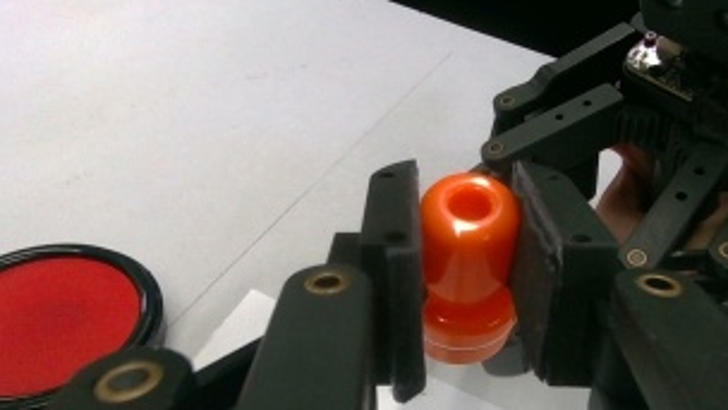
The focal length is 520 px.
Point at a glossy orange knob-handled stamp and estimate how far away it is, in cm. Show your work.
Location: (468, 202)
Edges: (470, 173), (470, 360)
Apparent span = 360 - 173 = 187 px
Real span ≈ 3.9 cm
Distance from the camera = focal length × real span / apparent span = 520 × 3.9 / 187 = 10.8 cm
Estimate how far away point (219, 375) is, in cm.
7.2
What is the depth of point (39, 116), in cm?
25.3
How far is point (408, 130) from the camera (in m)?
0.315
